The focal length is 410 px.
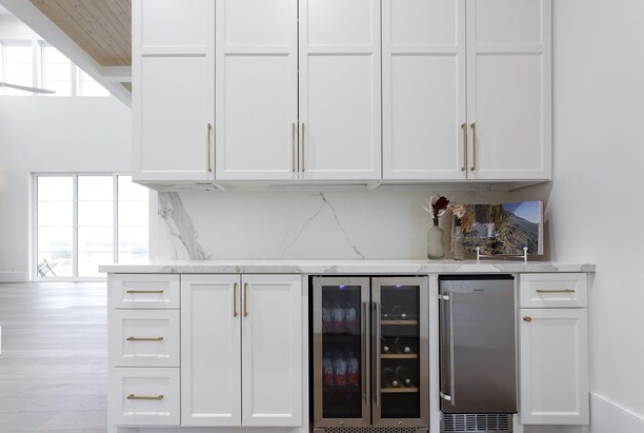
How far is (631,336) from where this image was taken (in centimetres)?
184

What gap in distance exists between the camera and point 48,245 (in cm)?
858

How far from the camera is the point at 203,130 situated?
228 centimetres

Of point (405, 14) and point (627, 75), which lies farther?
point (405, 14)

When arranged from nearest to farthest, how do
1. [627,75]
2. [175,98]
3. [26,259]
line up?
[627,75] < [175,98] < [26,259]

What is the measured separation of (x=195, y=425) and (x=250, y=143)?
149cm

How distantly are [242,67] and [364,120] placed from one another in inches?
28.8

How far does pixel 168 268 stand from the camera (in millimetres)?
2062

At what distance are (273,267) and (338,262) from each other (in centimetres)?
41

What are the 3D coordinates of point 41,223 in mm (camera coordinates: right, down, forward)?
(-5890, 156, 8588)

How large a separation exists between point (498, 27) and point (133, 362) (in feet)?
8.65

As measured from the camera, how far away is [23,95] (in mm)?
8662

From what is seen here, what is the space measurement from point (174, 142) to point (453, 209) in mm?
1677

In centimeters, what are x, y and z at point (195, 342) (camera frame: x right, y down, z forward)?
(-64, 64, 207)

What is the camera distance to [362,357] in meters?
2.09

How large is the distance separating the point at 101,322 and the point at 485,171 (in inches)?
174

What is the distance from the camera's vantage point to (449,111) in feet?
7.56

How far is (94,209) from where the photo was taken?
8.62 meters

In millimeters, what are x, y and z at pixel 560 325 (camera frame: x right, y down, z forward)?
(1196, 544, 2081)

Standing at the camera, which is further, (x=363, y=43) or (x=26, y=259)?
(x=26, y=259)

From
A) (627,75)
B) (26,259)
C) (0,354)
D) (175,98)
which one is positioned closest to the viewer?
(627,75)

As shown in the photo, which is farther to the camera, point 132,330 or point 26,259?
point 26,259

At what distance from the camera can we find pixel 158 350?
2067 millimetres
